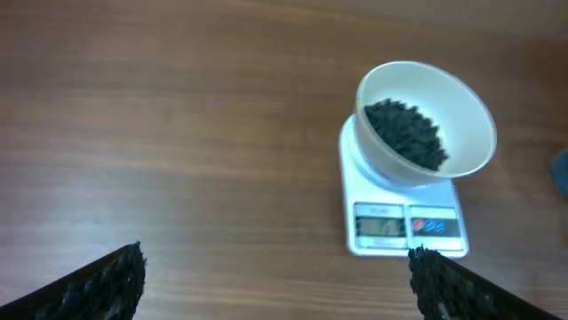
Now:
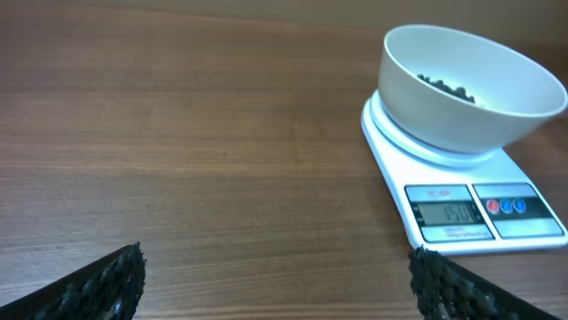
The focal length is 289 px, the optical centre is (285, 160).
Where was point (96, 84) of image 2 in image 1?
[126, 80]
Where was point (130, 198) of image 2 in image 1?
[156, 191]
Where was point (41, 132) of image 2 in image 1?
[89, 128]
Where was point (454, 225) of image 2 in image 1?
[382, 236]
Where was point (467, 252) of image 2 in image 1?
[385, 256]
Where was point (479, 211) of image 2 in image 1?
[405, 227]
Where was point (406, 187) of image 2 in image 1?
[355, 203]
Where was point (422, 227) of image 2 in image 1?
[358, 235]
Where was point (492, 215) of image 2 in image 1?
[414, 231]
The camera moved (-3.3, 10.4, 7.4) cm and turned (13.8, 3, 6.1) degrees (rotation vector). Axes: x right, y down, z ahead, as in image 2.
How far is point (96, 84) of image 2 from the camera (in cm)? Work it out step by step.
Match in image 1: (126, 80)
Lens distortion: small
Without the rotation = (126, 80) rotated by (-13.8, -3, -6.1) degrees = (107, 168)
Shift in y = 168 - 84 = 84 px
Pixels from centre = 168 - 160 = 8 px
Depth = (focal length * move down - pixels from centre * move ahead) / shift = (289 * 10.4 - 8 * 7.4) / 84 = (3005.6 - 59.2) / 84 = 2946.4 / 84 = 35.1 cm
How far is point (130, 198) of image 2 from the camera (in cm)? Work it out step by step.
Match in image 1: (156, 191)
Lens distortion: small
Without the rotation = (156, 191) rotated by (-13.8, -3, -6.1) degrees = (137, 283)
Shift in y = 283 - 198 = 85 px
Pixels from centre = 283 - 160 = 123 px
Depth = (focal length * move down - pixels from centre * move ahead) / shift = (289 * 10.4 - 123 * 7.4) / 85 = (3005.6 - 910.2) / 85 = 2095.4 / 85 = 24.7 cm
